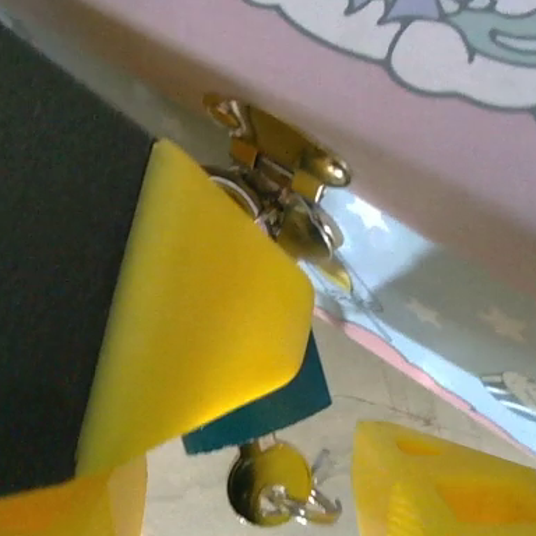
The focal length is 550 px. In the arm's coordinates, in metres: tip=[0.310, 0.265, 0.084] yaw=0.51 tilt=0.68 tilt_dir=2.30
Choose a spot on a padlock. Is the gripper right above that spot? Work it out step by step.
Padlock: at (265, 422)
Going straight down, the gripper lands at: (288, 412)
Offset right in the image ≈ 0.004 m
Offset up in the image ≈ 0.006 m
Image right, in the arm's axes = (cos(yaw), sin(yaw)) = (cos(0.51), sin(0.51)) = (0.873, 0.488)
Image up, in the arm's axes = (-sin(yaw), cos(yaw)) = (-0.488, 0.873)
Move = offset right × image right + offset up × image up = 0.004 × (0.873, 0.488) + 0.006 × (-0.488, 0.873) = (0.001, 0.007) m
New position = tip + move = (0.310, 0.265) + (0.001, 0.007) = (0.311, 0.272) m
Length of the move = √(0.001² + 0.007²) = 0.007 m
Lined up (within 0.02 m)? 0.007 < 0.02, so yes
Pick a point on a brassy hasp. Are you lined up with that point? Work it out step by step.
Brassy hasp: at (279, 166)
Going straight down, the gripper lands at: (288, 412)
Offset right in the image ≈ 0.009 m
Offset up in the image ≈ 0.044 m
Image right, in the arm's axes = (cos(yaw), sin(yaw)) = (cos(0.51), sin(0.51)) = (0.873, 0.488)
Image up, in the arm's axes = (-sin(yaw), cos(yaw)) = (-0.488, 0.873)
Move = offset right × image right + offset up × image up = 0.009 × (0.873, 0.488) + 0.044 × (-0.488, 0.873) = (-0.014, 0.043) m
New position = tip + move = (0.310, 0.265) + (-0.014, 0.043) = (0.296, 0.308) m
Length of the move = √((-0.014)² + 0.043²) = 0.045 m
Lined up (within 0.02 m)? 0.045 ≥ 0.02, so no
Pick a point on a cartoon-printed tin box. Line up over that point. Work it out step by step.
Cartoon-printed tin box: at (454, 76)
Going straight down, the gripper lands at: (288, 412)
Offset right in the image ≈ 0.032 m
Offset up in the image ≈ 0.050 m
Image right, in the arm's axes = (cos(yaw), sin(yaw)) = (cos(0.51), sin(0.51)) = (0.873, 0.488)
Image up, in the arm's axes = (-sin(yaw), cos(yaw)) = (-0.488, 0.873)
Move = offset right × image right + offset up × image up = 0.032 × (0.873, 0.488) + 0.050 × (-0.488, 0.873) = (0.004, 0.059) m
New position = tip + move = (0.310, 0.265) + (0.004, 0.059) = (0.314, 0.324) m
Length of the move = √(0.004² + 0.059²) = 0.059 m
Lined up to begin with (within 0.02 m)? 0.059 ≥ 0.02, so no
